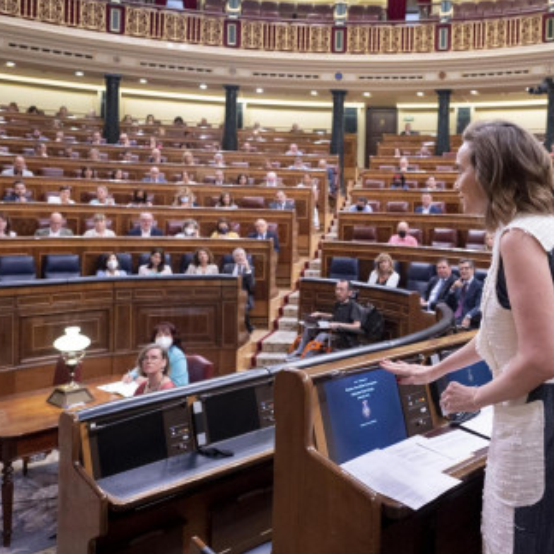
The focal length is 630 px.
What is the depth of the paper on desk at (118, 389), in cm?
341.1
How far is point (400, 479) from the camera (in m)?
1.34
